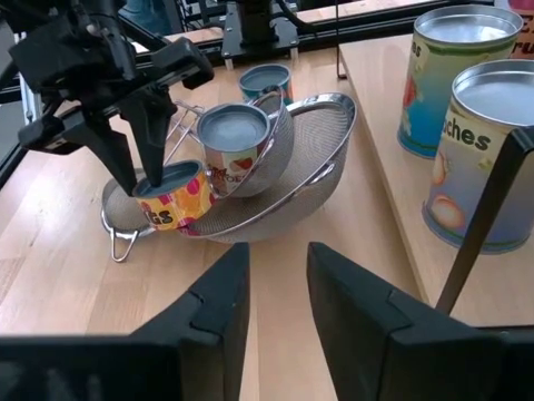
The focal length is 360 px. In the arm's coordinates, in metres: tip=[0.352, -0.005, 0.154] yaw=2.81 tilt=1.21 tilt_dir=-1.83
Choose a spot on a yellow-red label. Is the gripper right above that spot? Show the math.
Yellow-red label: pixel (169, 198)
Spot straight below the gripper: below the picture
Offset right in the picture ≈ -0.092 m
Offset up in the picture ≈ 0.145 m
Picture right, in the arm's axes = (cos(yaw), sin(yaw)) = (cos(2.81), sin(2.81)) = (-0.946, 0.326)
Picture up, in the arm's axes = (-sin(yaw), cos(yaw)) = (-0.326, -0.946)
Move = offset right × picture right + offset up × picture up = -0.092 × (-0.946, 0.326) + 0.145 × (-0.326, -0.946) = (0.040, -0.167) m
New position = tip + move = (0.352, -0.005) + (0.040, -0.167) = (0.392, -0.172) m
Length of the move = √(0.040² + (-0.167)²) = 0.172 m
Lined up (within 0.02 m)? 0.172 ≥ 0.02, so no
